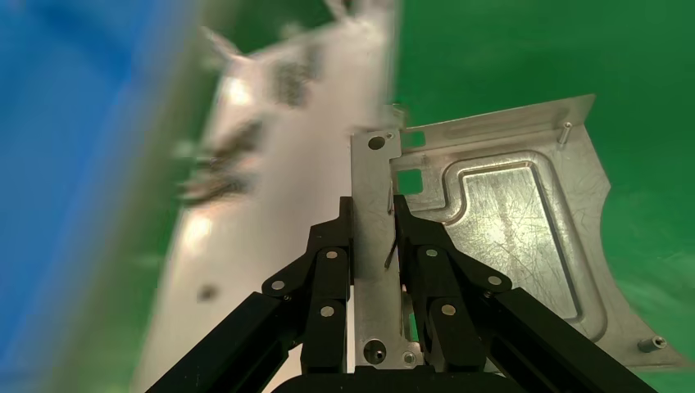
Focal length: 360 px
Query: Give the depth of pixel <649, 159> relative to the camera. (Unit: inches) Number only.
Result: 12.6
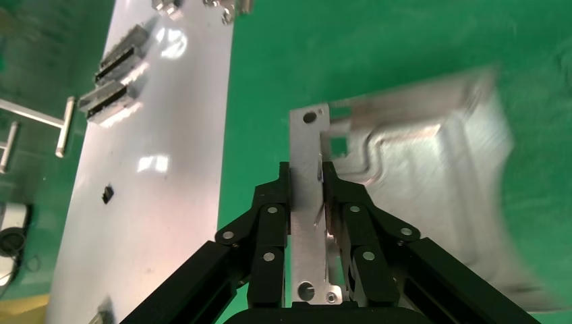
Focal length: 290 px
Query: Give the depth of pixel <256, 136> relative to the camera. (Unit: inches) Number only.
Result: 9.6
